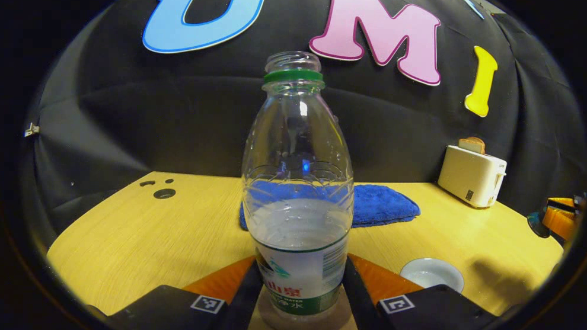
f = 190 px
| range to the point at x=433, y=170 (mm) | 501 |
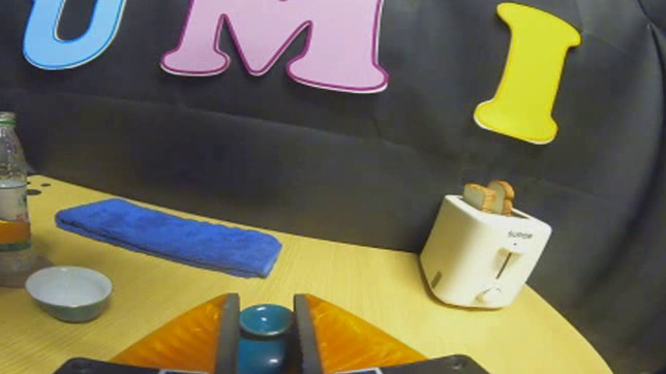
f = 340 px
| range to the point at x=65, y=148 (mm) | 558 |
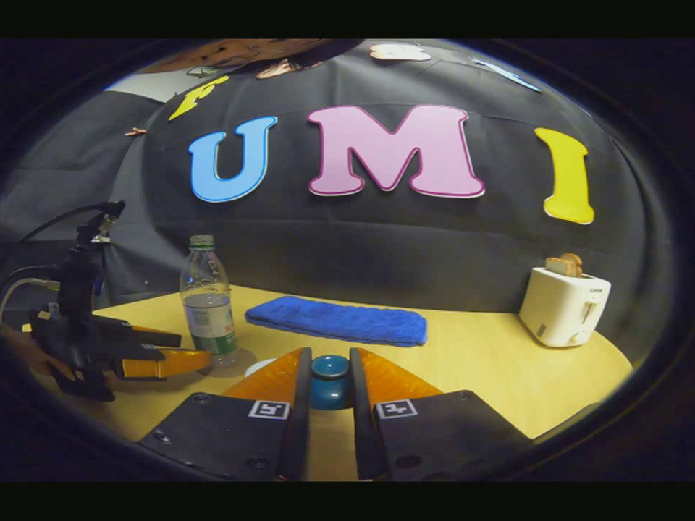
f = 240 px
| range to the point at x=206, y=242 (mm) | 232 |
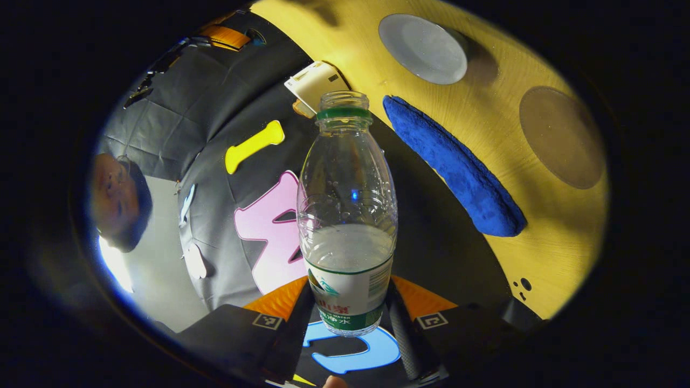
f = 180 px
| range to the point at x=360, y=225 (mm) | 84 |
